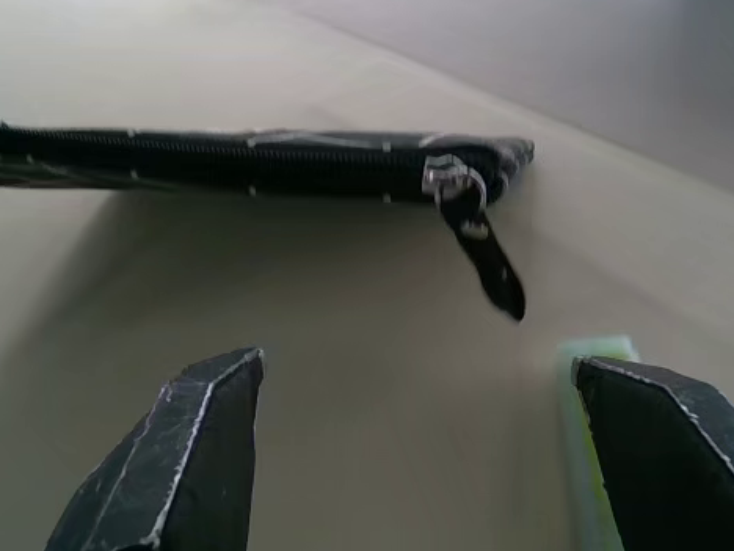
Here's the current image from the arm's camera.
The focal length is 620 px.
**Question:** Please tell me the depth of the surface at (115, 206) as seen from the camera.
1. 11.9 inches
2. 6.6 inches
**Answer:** 1

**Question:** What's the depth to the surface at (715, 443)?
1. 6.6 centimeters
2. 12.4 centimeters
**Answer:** 1

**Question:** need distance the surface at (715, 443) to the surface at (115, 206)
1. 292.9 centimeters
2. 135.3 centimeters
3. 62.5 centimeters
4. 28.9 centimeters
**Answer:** 4

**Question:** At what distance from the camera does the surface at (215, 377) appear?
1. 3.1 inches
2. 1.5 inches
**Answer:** 1

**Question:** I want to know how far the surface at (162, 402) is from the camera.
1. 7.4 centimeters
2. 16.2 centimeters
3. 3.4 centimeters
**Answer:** 1

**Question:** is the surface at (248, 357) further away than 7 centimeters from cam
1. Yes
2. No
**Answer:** 1

